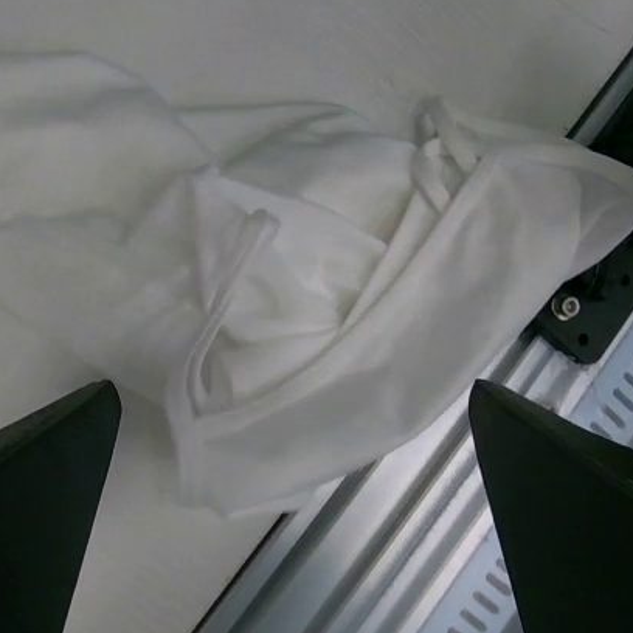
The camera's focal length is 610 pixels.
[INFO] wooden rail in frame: no
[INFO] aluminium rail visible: yes
